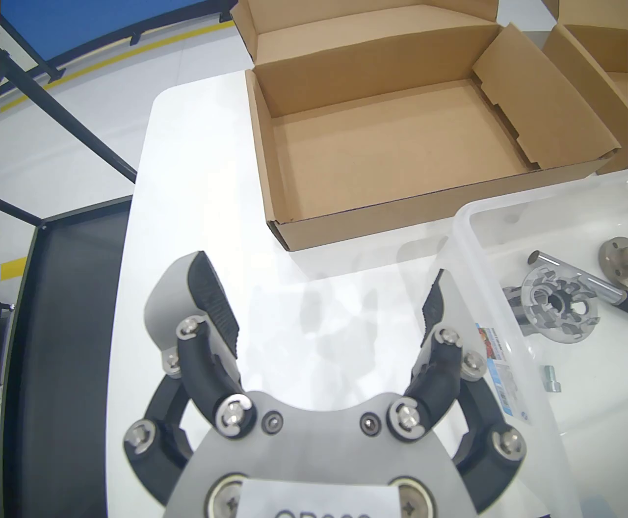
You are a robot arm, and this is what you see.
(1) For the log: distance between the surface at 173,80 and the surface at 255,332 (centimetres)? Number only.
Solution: 168.3
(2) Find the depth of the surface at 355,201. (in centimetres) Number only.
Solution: 26.7
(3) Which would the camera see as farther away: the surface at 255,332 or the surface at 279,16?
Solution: surface at 279,16
